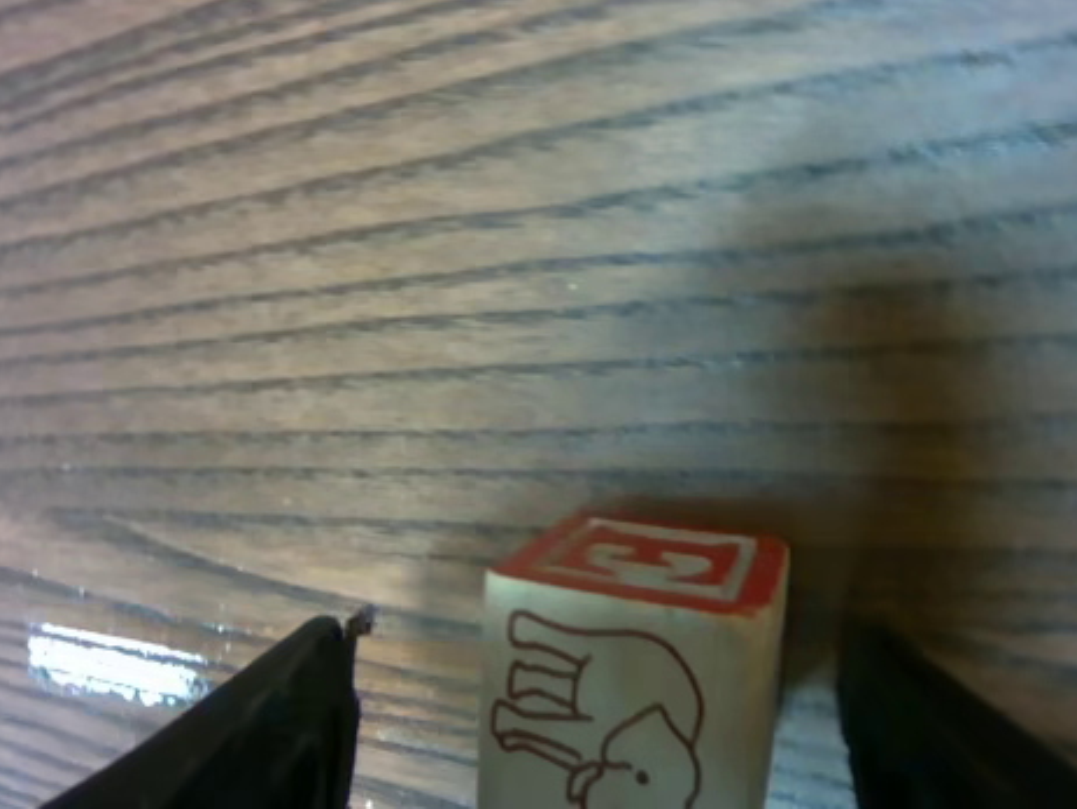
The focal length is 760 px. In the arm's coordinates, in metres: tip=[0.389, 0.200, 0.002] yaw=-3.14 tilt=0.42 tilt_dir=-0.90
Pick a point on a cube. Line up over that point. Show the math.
Cube: pixel (632, 607)
Going straight down, the gripper lands at: (616, 664)
Offset right in the picture ≈ 0.006 m
Offset up in the picture ≈ 0.014 m
Picture right, in the arm's axes = (cos(yaw), sin(yaw)) = (cos(-3.14), sin(-3.14)) = (-1.000, -0.002)
Picture up, in the arm's axes = (-sin(yaw), cos(yaw)) = (0.002, -1.000)
Move = offset right · picture right + offset up · picture up = 0.006 · (-1.000, -0.002) + 0.014 · (0.002, -1.000) = (-0.006, -0.014) m
Target = tip + move = (0.389, 0.200) + (-0.006, -0.014) = (0.383, 0.186) m
Length of the move = √((-0.006)² + (-0.014)²) = 0.015 m
Lined up before the move (within 0.02 m)? 0.015 < 0.02, so yes
